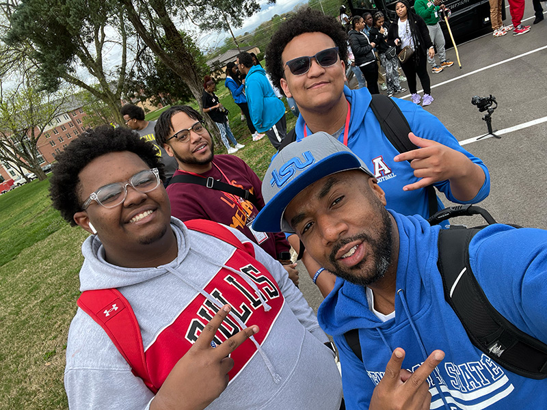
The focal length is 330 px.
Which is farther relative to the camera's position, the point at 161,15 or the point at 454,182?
the point at 161,15

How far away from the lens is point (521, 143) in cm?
448

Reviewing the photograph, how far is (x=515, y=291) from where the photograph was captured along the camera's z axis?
0.87 m

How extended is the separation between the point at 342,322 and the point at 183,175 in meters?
1.75

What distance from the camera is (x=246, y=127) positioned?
13.9 meters

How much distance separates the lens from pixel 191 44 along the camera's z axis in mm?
11922

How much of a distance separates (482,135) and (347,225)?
5010 millimetres

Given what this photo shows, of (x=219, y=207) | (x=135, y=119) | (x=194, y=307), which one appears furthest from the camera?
(x=135, y=119)

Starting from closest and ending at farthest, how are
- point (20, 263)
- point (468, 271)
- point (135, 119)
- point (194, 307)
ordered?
point (468, 271)
point (194, 307)
point (135, 119)
point (20, 263)

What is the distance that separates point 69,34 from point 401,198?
1357 centimetres

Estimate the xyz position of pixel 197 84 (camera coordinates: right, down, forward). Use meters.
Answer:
(-2.59, -4.14, 11.41)

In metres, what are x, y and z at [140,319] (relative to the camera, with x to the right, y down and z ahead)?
(-0.54, 0.47, 1.35)

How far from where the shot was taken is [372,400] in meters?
1.05

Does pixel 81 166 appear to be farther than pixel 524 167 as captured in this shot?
No

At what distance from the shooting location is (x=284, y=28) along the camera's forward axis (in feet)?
7.21

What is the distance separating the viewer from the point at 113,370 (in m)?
1.20

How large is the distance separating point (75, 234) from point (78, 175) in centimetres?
1067

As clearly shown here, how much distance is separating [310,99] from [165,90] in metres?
15.6

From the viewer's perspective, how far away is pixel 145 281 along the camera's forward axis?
1.48 metres

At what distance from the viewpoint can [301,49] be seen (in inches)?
81.4

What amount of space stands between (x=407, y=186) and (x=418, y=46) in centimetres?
677

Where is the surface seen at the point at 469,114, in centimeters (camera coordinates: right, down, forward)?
(353, -163, 601)

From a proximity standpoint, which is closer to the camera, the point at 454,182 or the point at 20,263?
the point at 454,182
